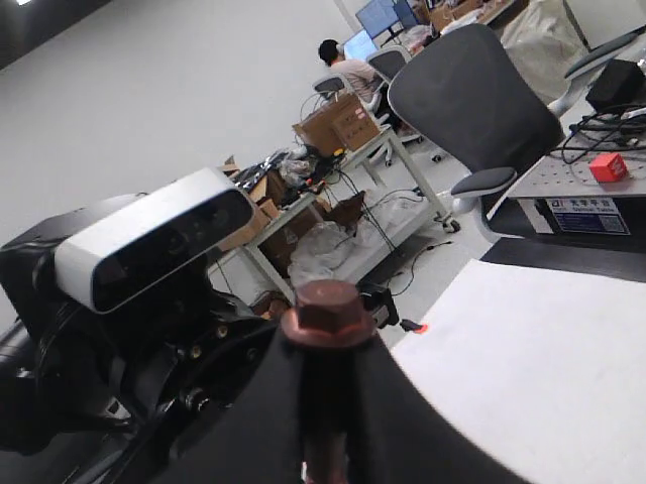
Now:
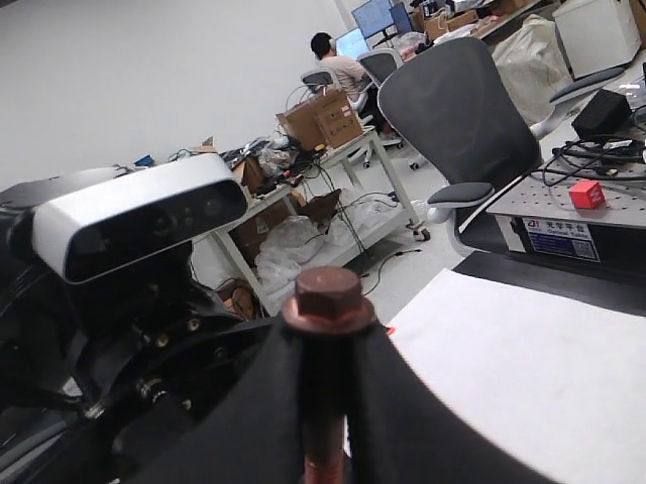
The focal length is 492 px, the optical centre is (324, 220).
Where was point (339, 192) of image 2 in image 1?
[363, 193]
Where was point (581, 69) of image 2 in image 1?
[596, 38]
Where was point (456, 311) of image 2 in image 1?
[488, 300]
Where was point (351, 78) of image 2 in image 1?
[363, 79]
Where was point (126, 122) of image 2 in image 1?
[149, 151]
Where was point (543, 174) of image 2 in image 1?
[562, 153]
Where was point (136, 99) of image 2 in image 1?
[156, 127]
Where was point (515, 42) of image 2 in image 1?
[523, 22]
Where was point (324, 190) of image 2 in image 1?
[348, 193]
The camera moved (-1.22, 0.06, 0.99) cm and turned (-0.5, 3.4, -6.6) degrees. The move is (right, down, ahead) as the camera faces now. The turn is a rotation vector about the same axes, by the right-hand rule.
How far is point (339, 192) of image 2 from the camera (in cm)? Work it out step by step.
Same point in image 1: (363, 193)
Lens distortion: small
Without the rotation = (363, 193) rotated by (0.5, -3.4, 6.6) degrees = (337, 192)
Parallax in x = 337 − 339 = -2 px, too small to triangulate
Depth by eye ≈ 258.5 cm
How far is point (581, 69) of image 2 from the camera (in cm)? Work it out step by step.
Same point in image 1: (596, 38)
Lens distortion: small
Without the rotation = (596, 38) rotated by (0.5, -3.4, 6.6) degrees = (578, 69)
Parallax in x = 578 − 581 = -3 px, too small to triangulate
Depth by eye ≈ 332.1 cm
